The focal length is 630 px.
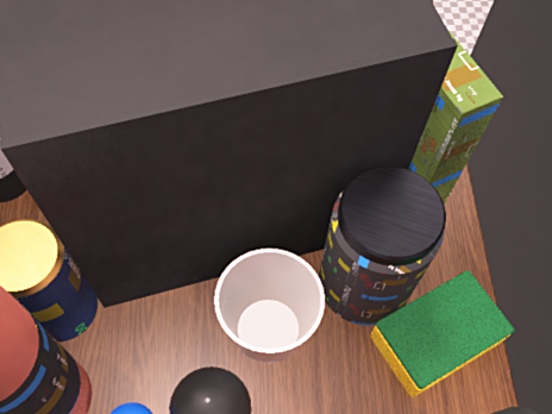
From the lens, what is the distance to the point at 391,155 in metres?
0.491

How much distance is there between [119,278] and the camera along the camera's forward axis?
53.7cm

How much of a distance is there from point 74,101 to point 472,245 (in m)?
0.414

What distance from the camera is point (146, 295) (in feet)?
1.922

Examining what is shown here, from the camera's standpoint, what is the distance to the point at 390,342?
0.534m

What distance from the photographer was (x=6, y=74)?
37.5 centimetres

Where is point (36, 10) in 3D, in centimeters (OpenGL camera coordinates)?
(-15.2, 12.4, -40.0)

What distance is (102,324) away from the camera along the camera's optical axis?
22.60 inches

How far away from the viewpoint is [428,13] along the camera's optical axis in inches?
16.00

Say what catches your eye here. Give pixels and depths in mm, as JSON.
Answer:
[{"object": "sponge", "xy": [440, 332], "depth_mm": 539}, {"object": "ball", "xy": [209, 409], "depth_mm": 476}, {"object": "can", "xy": [39, 276], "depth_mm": 465}]

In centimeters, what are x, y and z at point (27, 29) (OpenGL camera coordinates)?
(-15.4, 11.0, -39.2)

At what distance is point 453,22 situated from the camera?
1667 millimetres

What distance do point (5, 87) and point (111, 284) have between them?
22.1cm

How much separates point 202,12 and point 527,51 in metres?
0.576

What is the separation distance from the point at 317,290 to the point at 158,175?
0.562ft
